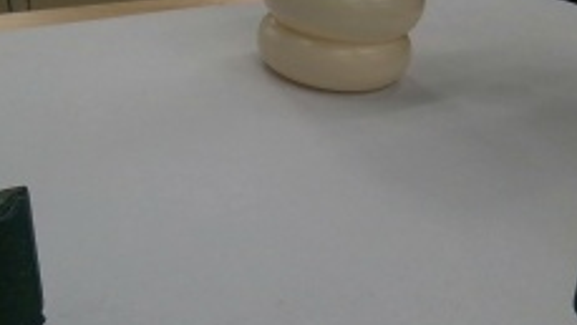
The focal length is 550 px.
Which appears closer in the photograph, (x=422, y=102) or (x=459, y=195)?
(x=459, y=195)

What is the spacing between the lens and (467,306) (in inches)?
8.04

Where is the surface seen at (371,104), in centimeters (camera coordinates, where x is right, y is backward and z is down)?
(5.1, -34.9, -3.6)

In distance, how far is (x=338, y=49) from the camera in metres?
0.34

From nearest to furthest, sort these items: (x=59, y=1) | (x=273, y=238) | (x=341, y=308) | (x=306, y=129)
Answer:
(x=341, y=308) < (x=273, y=238) < (x=306, y=129) < (x=59, y=1)

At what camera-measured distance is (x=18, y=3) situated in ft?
4.74

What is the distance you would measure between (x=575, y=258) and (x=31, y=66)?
31.7 centimetres

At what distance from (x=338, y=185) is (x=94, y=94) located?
0.506ft

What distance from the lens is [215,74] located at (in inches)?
14.12

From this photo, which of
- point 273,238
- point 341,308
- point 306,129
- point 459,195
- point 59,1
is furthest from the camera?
point 59,1

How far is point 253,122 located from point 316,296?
0.13 m

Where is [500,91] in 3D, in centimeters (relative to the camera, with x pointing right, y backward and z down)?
(14.6, -39.3, -4.8)

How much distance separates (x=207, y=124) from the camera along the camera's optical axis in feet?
0.98

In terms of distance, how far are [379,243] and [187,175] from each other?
0.09 m

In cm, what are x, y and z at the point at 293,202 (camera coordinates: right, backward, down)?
(0.2, -24.8, 1.8)

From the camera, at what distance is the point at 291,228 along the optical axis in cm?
23.1

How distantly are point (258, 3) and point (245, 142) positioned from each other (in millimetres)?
257

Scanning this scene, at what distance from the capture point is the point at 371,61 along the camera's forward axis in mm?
344

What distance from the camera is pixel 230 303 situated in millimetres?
189

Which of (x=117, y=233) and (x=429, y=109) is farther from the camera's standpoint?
(x=429, y=109)

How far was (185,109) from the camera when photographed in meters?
0.31

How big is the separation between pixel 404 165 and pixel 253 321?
0.14 meters
